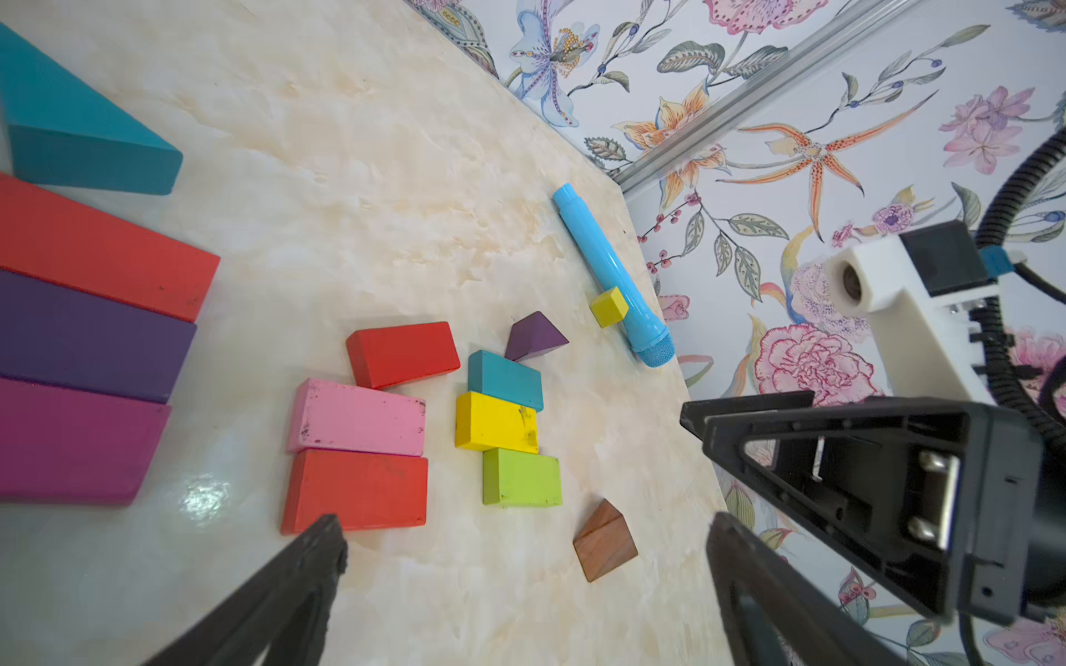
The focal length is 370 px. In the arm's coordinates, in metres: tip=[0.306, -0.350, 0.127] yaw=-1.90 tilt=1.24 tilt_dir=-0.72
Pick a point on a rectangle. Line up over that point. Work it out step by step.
Rectangle: at (346, 417)
Spot straight below the gripper: (327, 560)
Error right in the picture ≈ -0.014 m, ignoring height (the point only appears right of the landing spot because of the viewpoint)
Error up in the picture ≈ 0.052 m
Picture right, in the arm's axes = (cos(yaw), sin(yaw)) = (cos(-1.90), sin(-1.90)) = (-0.323, -0.946)
Picture up, in the arm's axes = (-sin(yaw), cos(yaw)) = (0.946, -0.323)
Move = error right · picture right + error up · picture up = -0.014 · (-0.323, -0.946) + 0.052 · (0.946, -0.323) = (0.054, -0.004) m
New position = tip + move = (0.306, -0.350) + (0.054, -0.004) = (0.360, -0.354) m
Length of the move = √(0.054² + (-0.004)²) = 0.054 m
Lined up before the move (within 0.02 m)? 0.054 ≥ 0.02, so no
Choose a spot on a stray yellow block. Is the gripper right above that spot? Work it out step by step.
Stray yellow block: at (494, 424)
Spot straight below the gripper: (327, 560)
Error right in the picture ≈ 0.075 m
Error up in the picture ≈ 0.072 m
Picture right, in the arm's axes = (cos(yaw), sin(yaw)) = (cos(-1.90), sin(-1.90)) = (-0.323, -0.946)
Picture up, in the arm's axes = (-sin(yaw), cos(yaw)) = (0.946, -0.323)
Move = error right · picture right + error up · picture up = 0.075 · (-0.323, -0.946) + 0.072 · (0.946, -0.323) = (0.044, -0.094) m
New position = tip + move = (0.306, -0.350) + (0.044, -0.094) = (0.350, -0.444) m
Length of the move = √(0.044² + (-0.094)²) = 0.104 m
Lined up (within 0.02 m)? 0.104 ≥ 0.02, so no
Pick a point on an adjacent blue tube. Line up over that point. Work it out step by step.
Adjacent blue tube: at (645, 329)
Spot straight below the gripper: (327, 560)
Error right in the picture ≈ 0.288 m
Error up in the picture ≈ 0.230 m
Picture right, in the arm's axes = (cos(yaw), sin(yaw)) = (cos(-1.90), sin(-1.90)) = (-0.323, -0.946)
Picture up, in the arm's axes = (-sin(yaw), cos(yaw)) = (0.946, -0.323)
Move = error right · picture right + error up · picture up = 0.288 · (-0.323, -0.946) + 0.230 · (0.946, -0.323) = (0.125, -0.347) m
New position = tip + move = (0.306, -0.350) + (0.125, -0.347) = (0.431, -0.697) m
Length of the move = √(0.125² + (-0.347)²) = 0.369 m
Lined up before the move (within 0.02 m)? 0.369 ≥ 0.02, so no
